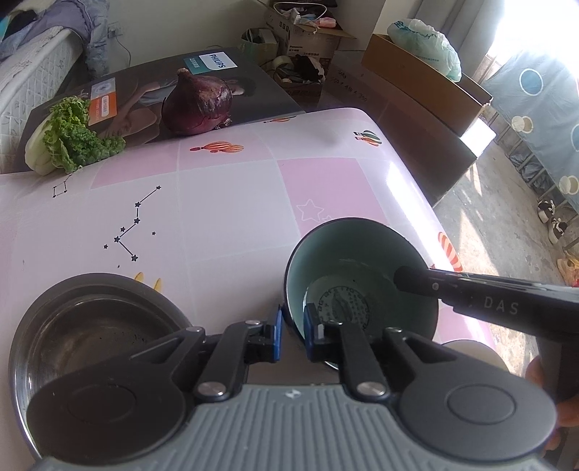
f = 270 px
Tell me whether the surface at (x=282, y=402) is closer to the camera than the dark box near (x=148, y=115). yes
As seen in the photo, which lies farther from the camera: the bowl near (x=347, y=304) or the surface at (x=171, y=206)? the surface at (x=171, y=206)
What's the length of the vector from the dark box near (x=148, y=115) to the bowl near (x=347, y=304)? roughly 424 mm
